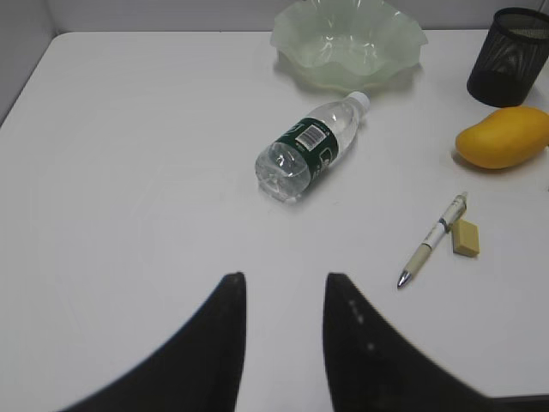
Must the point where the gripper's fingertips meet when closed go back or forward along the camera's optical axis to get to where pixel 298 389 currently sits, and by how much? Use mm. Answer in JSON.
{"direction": "forward", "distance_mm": 207}

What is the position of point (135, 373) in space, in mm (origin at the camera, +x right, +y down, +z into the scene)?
(-23, 31, 72)

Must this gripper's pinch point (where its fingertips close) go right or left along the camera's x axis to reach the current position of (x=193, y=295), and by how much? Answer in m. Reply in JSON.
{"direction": "left", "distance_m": 0.075}

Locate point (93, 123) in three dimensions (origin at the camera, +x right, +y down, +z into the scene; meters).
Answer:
(-0.225, -0.084, 0.528)

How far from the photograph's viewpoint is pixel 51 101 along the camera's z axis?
0.556 m

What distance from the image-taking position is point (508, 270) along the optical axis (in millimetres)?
401

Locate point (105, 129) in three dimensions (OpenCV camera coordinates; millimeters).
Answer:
(-208, -76, 521)

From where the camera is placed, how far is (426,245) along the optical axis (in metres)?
0.407

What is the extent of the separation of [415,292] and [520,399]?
109mm

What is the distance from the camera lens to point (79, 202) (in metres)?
0.444

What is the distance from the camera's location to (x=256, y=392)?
1.064 ft

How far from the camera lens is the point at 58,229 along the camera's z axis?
0.420m

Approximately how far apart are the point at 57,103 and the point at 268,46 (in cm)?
31.4

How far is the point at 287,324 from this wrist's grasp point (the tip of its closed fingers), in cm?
25.3

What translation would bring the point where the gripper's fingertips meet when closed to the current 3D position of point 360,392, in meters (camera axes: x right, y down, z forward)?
(0.013, 0.000, -0.045)

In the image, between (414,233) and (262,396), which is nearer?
(262,396)

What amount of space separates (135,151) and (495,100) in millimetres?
466

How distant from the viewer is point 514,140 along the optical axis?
1.499ft

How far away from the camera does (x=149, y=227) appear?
16.69 inches

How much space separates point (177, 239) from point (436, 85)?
16.53 inches

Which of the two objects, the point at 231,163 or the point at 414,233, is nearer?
the point at 414,233

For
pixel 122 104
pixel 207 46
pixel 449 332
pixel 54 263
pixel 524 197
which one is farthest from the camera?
pixel 207 46

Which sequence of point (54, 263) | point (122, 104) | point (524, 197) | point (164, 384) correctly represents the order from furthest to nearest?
point (122, 104) → point (524, 197) → point (54, 263) → point (164, 384)

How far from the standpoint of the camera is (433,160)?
49.8cm

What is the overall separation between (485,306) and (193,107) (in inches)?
15.81

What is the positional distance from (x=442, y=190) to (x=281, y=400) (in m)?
0.279

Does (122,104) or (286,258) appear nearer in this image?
(286,258)
